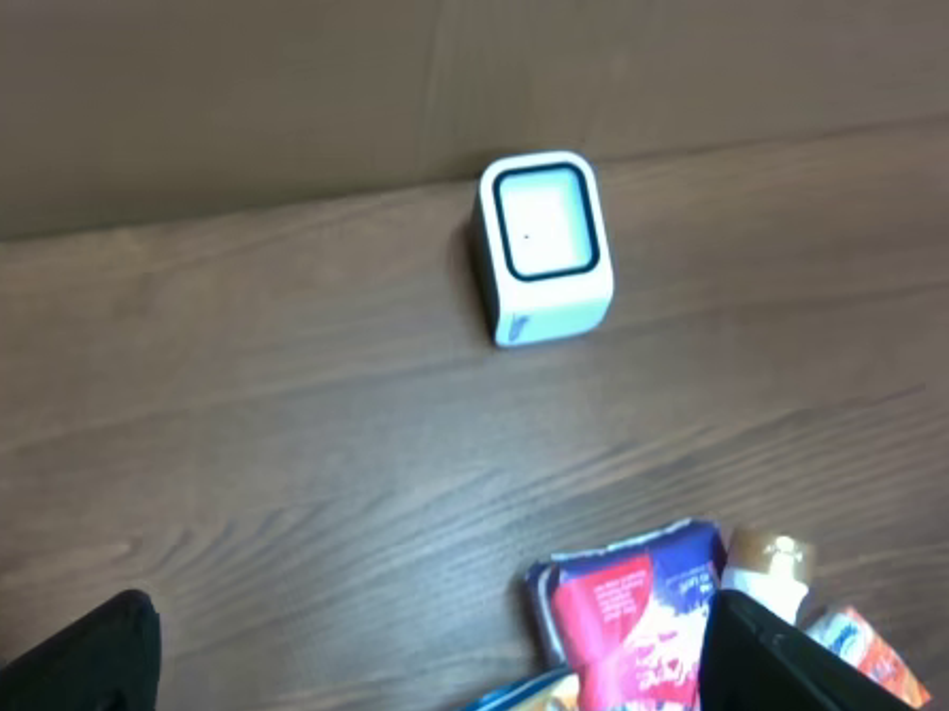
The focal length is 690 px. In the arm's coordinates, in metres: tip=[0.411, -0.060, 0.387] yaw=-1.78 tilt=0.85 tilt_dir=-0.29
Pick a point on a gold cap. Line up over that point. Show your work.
Gold cap: at (762, 552)
Going straight down, the gripper lands at: (357, 657)
Error right in the image ~ 0.238 m
Error up in the image ~ 0.060 m
Image right, in the arm's axes = (cos(yaw), sin(yaw)) = (cos(-1.78), sin(-1.78)) = (-0.208, -0.978)
Image up, in the arm's axes = (-sin(yaw), cos(yaw)) = (0.978, -0.208)
Move = error right * image right + error up * image up = 0.238 * (-0.208, -0.978) + 0.060 * (0.978, -0.208) = (0.009, -0.245) m
Goal = tip + move = (0.411, -0.060) + (0.009, -0.245) = (0.420, -0.305) m
Length of the move = sqrt(0.009**2 + (-0.245)**2) = 0.245 m
Lined up already (within 0.02 m)? 0.245 >= 0.02, so no
